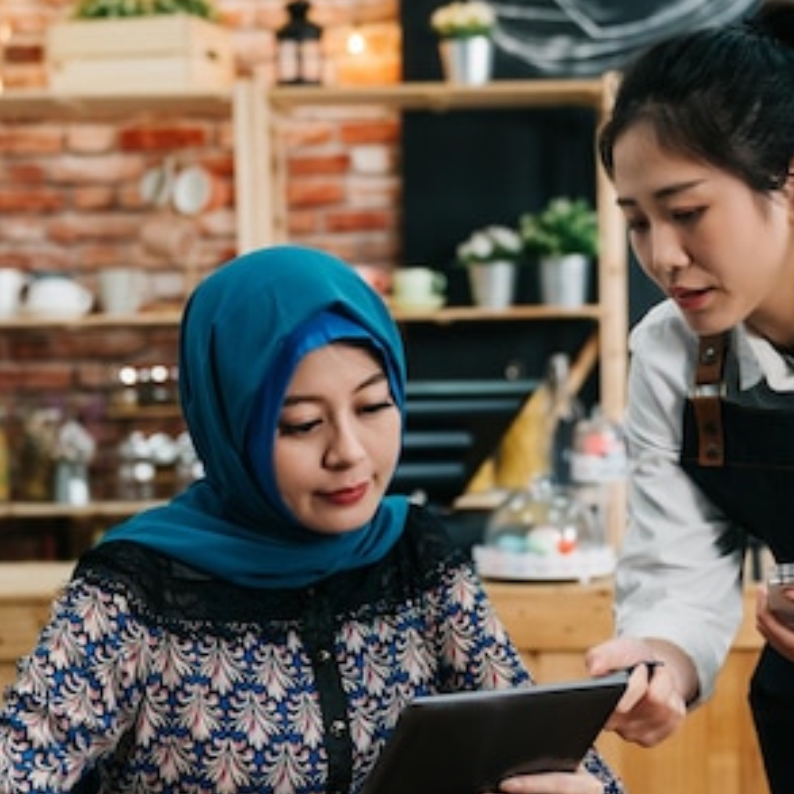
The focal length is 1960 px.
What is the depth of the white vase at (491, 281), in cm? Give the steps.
Edge pixels: (466, 271), (517, 271)
Real size ≈ 12.5 cm
Apparent size = 517 − 466 = 51 px
Distance = focal length × real size ÷ apparent size = 1960 × 12.5 ÷ 51 = 480.4 cm
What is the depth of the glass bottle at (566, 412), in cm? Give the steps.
Edge pixels: (564, 353), (565, 485)
Real size ≈ 32.4 cm
Apparent size = √((565 − 564)² + (485 − 353)²) = 132 px
Distance = focal length × real size ÷ apparent size = 1960 × 32.4 ÷ 132 = 481.1 cm
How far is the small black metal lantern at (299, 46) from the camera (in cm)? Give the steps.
Edge pixels: (299, 0), (299, 85)
Real size ≈ 21.2 cm
Apparent size = 85 − 0 = 85 px
Distance = focal length × real size ÷ apparent size = 1960 × 21.2 ÷ 85 = 488.8 cm
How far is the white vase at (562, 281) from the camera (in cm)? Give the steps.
Edge pixels: (565, 254), (565, 309)
Real size ≈ 13.3 cm
Apparent size = 309 − 254 = 55 px
Distance = focal length × real size ÷ apparent size = 1960 × 13.3 ÷ 55 = 474.0 cm
